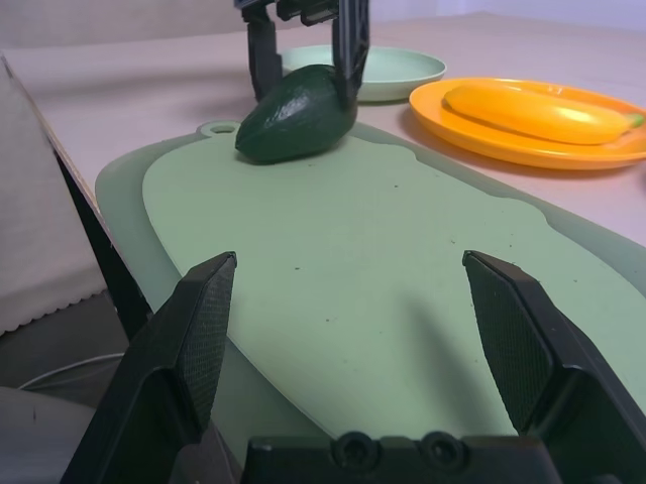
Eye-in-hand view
**Pixel (403, 94) — depth?**
0.393 m

**Give me the depth of the mint green plate at (399, 71).**
0.462 m

**how far is it pixel (413, 234) to the mint green plate at (399, 71)**
0.317 m

**Estimate depth: pixel (413, 234).**
0.216 m

**how far between pixel (585, 445) and pixel (44, 185)**
1.130 m

**Say the depth of pixel (585, 445).**
0.074 m

**Please give distance of pixel (191, 290) from pixel (504, 198).**
0.215 m

